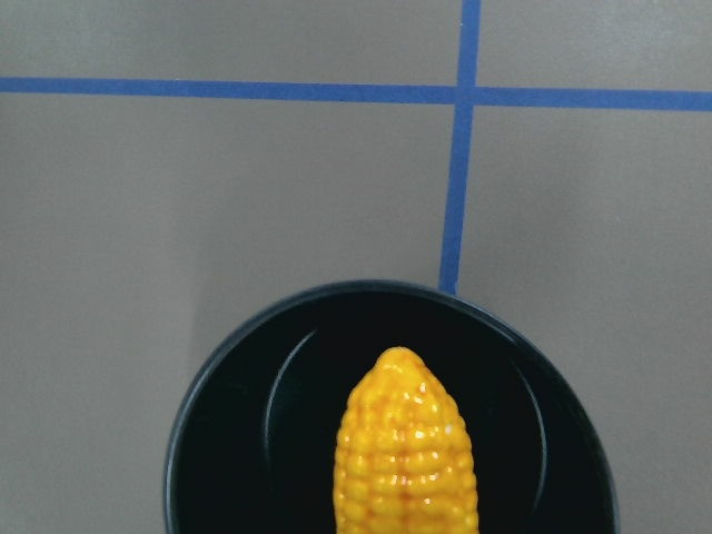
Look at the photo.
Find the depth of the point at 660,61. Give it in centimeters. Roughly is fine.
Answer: Its depth is about 26 cm.
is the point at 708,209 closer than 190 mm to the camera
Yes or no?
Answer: No.
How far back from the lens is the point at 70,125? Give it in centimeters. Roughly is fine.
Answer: Looks like 33 cm.
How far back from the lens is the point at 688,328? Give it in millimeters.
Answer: 255 mm, roughly.
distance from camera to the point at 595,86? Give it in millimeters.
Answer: The depth is 267 mm.
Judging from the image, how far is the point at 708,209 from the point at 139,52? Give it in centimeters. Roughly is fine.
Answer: Estimated: 33 cm.
